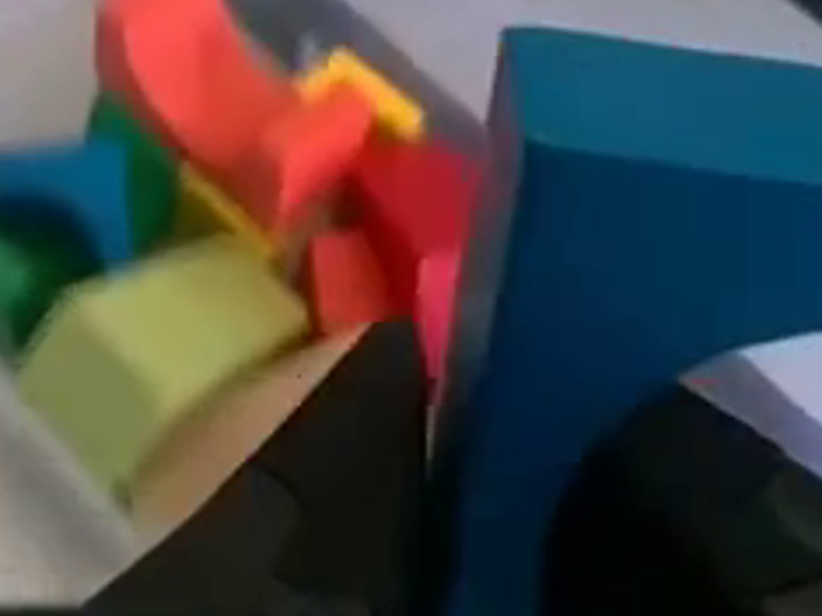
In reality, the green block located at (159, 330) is 3 centimeters wide.
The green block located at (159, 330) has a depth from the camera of 23 centimeters.
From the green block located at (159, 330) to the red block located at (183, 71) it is 7 centimeters.
